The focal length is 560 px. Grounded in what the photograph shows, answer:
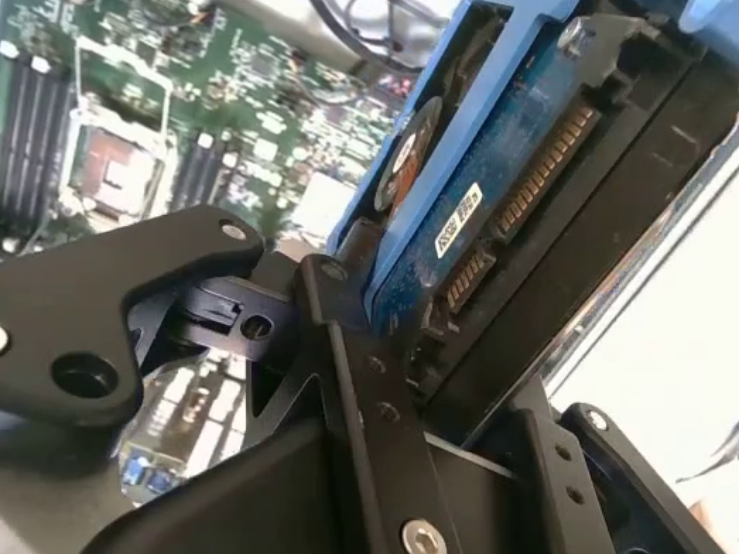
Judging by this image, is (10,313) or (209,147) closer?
(10,313)

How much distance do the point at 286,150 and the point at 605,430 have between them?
13.73 inches

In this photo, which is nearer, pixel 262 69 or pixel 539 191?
pixel 539 191

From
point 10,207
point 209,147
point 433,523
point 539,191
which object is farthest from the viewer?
point 10,207

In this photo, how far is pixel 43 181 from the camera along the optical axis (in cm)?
43.8

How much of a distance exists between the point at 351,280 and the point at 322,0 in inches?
12.73

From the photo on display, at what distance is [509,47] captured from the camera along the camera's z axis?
0.352 feet

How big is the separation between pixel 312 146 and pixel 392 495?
372 millimetres

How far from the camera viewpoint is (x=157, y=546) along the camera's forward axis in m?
0.06

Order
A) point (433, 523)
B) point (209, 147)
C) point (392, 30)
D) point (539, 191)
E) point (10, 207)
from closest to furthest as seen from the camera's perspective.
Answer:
1. point (433, 523)
2. point (539, 191)
3. point (392, 30)
4. point (209, 147)
5. point (10, 207)

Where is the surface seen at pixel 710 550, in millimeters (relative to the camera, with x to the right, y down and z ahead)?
(55, 44, 86)

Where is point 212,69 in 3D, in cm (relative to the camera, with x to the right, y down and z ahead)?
(-10.8, -14.3, 39.4)

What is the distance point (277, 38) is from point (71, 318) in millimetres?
355

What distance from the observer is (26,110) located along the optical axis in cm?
41.3

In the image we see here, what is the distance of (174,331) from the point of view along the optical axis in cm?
9.9

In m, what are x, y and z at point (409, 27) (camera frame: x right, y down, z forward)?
(0.027, -0.169, 0.382)

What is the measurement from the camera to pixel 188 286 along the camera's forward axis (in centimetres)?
9.5

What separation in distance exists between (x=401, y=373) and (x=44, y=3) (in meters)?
0.42

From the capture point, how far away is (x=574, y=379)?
1.028 feet

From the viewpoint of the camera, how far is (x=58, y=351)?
2.60 inches

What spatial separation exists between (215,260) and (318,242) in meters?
0.35

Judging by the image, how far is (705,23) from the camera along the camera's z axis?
0.227 feet

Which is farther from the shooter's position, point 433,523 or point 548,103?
point 548,103
